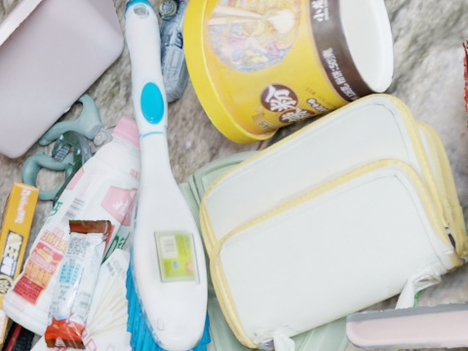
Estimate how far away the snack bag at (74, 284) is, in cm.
70.0
